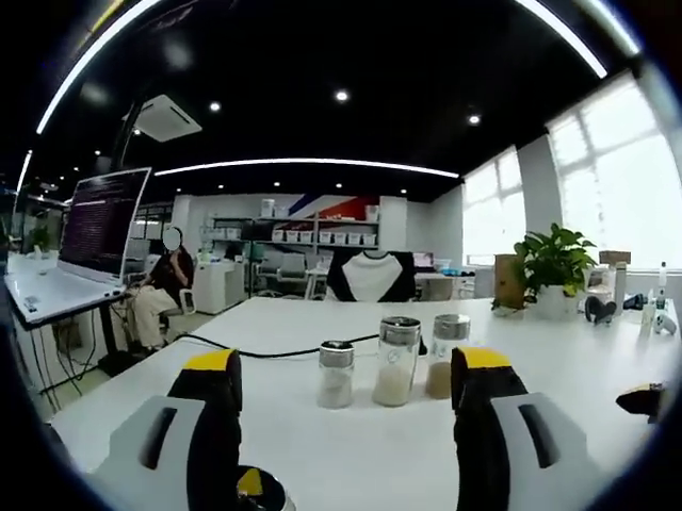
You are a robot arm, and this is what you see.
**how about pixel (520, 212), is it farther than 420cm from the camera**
No.

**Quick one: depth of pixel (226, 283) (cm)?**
Depth: 330.4cm.

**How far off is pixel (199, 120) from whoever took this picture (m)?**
Looks like 2.176m.

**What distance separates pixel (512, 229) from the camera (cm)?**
Somewhere near 260.4cm.

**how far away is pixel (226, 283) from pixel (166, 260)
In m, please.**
Best guess: 1.773m.

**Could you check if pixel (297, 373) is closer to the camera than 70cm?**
Yes.

